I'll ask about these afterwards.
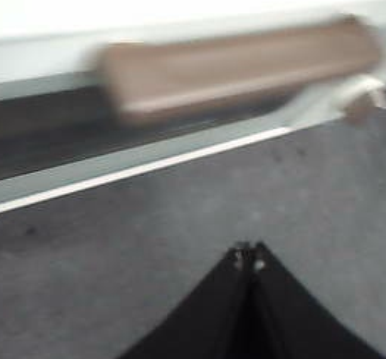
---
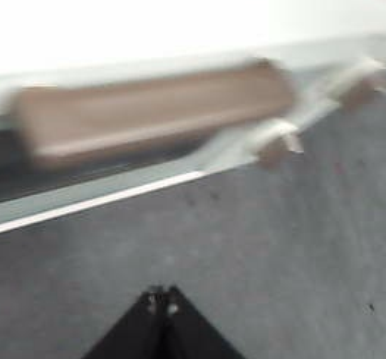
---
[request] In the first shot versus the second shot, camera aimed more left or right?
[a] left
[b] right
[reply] a
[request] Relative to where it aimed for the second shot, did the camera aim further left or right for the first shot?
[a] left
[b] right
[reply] a
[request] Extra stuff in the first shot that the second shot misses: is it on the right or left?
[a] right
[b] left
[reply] b
